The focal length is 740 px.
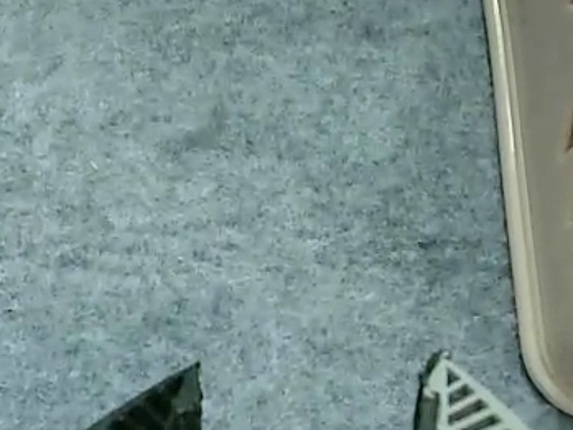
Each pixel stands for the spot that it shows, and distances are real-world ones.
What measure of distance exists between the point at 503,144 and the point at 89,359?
121 mm

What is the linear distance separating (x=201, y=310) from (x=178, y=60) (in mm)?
72

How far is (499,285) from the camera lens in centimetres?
19.2

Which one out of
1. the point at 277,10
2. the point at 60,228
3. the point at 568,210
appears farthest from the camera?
the point at 277,10

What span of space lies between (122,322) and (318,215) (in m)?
0.058

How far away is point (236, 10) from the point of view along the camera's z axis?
0.216m

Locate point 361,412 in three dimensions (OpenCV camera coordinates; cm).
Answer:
(1.8, 4.8, 17.9)

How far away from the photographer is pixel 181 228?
0.193m

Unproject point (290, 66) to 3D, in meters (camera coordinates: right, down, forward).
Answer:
(0.001, -0.041, 0.211)

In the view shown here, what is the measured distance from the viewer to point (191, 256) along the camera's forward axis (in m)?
0.191

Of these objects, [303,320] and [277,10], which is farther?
[277,10]

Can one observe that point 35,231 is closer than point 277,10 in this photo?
Yes

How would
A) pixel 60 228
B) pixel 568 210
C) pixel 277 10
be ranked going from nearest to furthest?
pixel 568 210 → pixel 60 228 → pixel 277 10

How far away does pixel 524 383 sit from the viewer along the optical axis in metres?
0.184

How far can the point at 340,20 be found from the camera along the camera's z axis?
21.7cm

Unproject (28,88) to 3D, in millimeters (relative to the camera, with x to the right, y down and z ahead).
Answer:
(-71, -35, 204)

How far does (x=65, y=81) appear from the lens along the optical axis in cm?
20.6

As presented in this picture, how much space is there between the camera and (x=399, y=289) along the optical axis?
0.626 ft

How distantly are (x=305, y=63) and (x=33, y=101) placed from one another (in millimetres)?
75

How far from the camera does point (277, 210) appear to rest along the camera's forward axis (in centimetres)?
19.6

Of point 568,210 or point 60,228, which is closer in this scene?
point 568,210

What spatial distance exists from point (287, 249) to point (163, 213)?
0.034 meters

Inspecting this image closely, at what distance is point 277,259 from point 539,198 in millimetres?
66
